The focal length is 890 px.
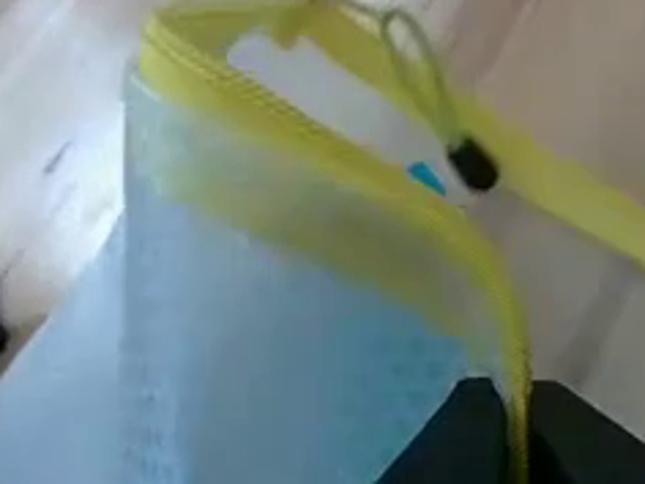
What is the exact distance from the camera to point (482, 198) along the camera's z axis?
0.289 meters

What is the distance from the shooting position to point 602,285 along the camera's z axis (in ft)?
0.815

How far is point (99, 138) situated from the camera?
42.9 centimetres

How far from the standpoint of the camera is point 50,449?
0.992 feet

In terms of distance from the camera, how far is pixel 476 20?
1.129 ft

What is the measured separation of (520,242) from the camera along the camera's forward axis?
10.69 inches

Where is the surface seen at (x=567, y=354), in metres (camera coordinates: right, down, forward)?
(0.069, 0.031, 0.241)

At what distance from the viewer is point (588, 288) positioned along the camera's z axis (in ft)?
0.821

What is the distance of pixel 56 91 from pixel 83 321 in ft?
0.600

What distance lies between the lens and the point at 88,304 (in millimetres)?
338

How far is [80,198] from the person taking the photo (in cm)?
40.7

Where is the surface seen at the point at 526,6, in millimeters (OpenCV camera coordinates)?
(78, -90, 334)

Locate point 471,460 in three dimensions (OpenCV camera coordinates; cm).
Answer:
(1.4, 2.0, 7.9)
